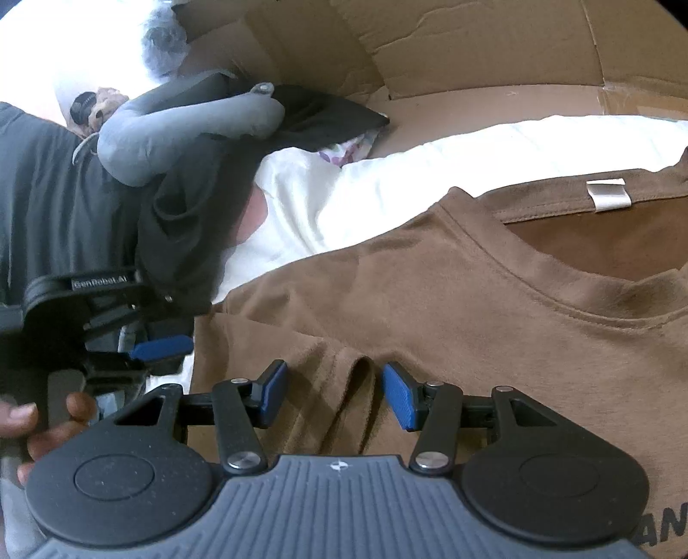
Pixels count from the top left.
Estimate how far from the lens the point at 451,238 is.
roughly 188 millimetres
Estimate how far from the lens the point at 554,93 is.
roughly 239 millimetres
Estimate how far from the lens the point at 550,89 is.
roughly 246 millimetres
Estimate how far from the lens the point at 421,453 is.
roughly 61 millimetres
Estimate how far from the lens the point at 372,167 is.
roughly 281 millimetres
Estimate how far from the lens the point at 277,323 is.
roughly 210 millimetres
